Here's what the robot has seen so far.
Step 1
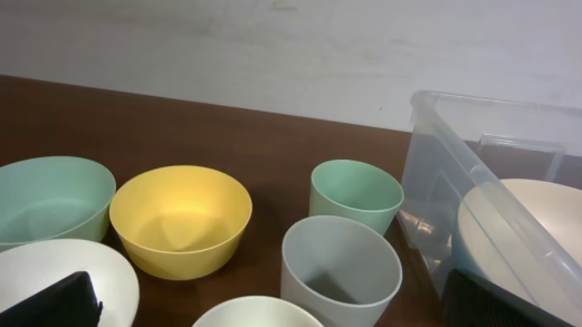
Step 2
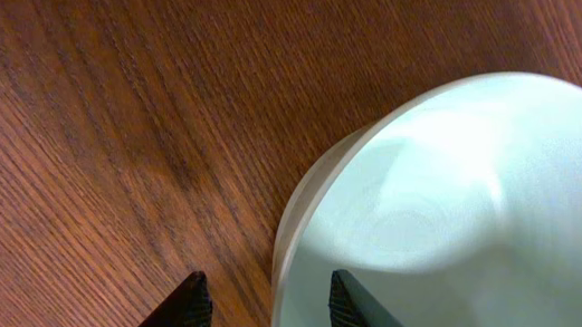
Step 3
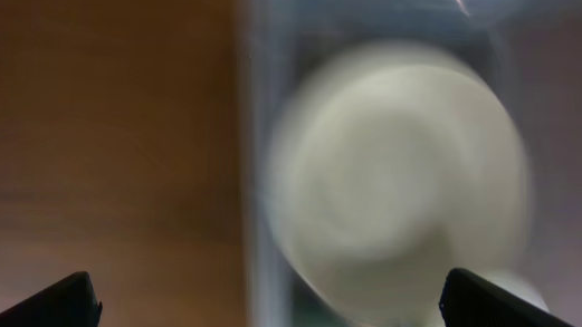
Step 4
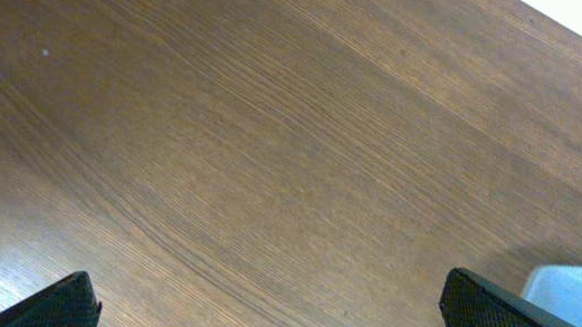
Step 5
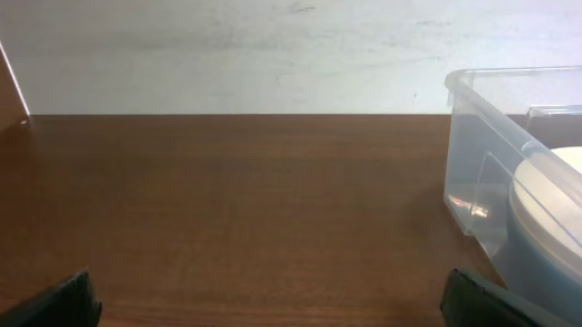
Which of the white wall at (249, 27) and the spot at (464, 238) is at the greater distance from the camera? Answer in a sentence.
Between the spot at (464, 238) and the white wall at (249, 27), the one that lies farther from the camera is the white wall at (249, 27).

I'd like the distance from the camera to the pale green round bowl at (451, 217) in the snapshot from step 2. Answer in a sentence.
The depth of the pale green round bowl at (451, 217) in the snapshot from step 2 is 14.5 cm.

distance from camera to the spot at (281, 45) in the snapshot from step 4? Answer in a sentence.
The spot at (281, 45) in the snapshot from step 4 lies at roughly 37.2 cm from the camera.

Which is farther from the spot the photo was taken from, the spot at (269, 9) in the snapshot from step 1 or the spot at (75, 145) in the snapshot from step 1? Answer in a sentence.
Looking at the spot at (269, 9) in the snapshot from step 1 and the spot at (75, 145) in the snapshot from step 1, the one further back is the spot at (269, 9) in the snapshot from step 1.

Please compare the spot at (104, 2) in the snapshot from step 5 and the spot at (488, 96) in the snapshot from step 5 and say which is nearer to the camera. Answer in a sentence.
Of the spot at (488, 96) in the snapshot from step 5 and the spot at (104, 2) in the snapshot from step 5, the one nearer the lens is the spot at (488, 96) in the snapshot from step 5.

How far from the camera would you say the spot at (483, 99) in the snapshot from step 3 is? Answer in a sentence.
From the lens, the spot at (483, 99) in the snapshot from step 3 is about 29.2 cm away.

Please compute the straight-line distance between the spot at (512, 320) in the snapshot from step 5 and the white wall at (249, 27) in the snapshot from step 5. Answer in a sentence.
Going straight from the spot at (512, 320) in the snapshot from step 5 to the white wall at (249, 27) in the snapshot from step 5 covers 55.6 cm.

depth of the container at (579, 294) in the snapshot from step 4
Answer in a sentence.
The camera depth at the container at (579, 294) in the snapshot from step 4 is 35.1 cm.

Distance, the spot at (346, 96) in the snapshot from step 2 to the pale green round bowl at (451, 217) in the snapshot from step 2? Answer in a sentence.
Taking depth into account, the spot at (346, 96) in the snapshot from step 2 and the pale green round bowl at (451, 217) in the snapshot from step 2 are 6.5 cm apart.

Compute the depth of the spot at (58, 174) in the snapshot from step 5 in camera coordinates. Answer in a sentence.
The distance between the lens and the spot at (58, 174) in the snapshot from step 5 is 47.5 cm.

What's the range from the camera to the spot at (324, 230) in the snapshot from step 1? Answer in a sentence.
The z-distance from the camera to the spot at (324, 230) in the snapshot from step 1 is 26.5 cm.

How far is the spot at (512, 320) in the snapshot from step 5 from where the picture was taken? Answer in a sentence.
The depth of the spot at (512, 320) in the snapshot from step 5 is 7.2 cm.

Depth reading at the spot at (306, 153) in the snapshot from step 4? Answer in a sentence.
The distance between the camera and the spot at (306, 153) in the snapshot from step 4 comes out to 35.8 cm.

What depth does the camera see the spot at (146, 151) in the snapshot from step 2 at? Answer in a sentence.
Measured from the camera, the spot at (146, 151) in the snapshot from step 2 is 11.3 cm away.

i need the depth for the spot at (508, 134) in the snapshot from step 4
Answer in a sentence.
The spot at (508, 134) in the snapshot from step 4 is at a depth of 37.4 cm.

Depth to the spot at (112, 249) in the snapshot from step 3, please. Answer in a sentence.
The spot at (112, 249) in the snapshot from step 3 is at a depth of 30.4 cm.

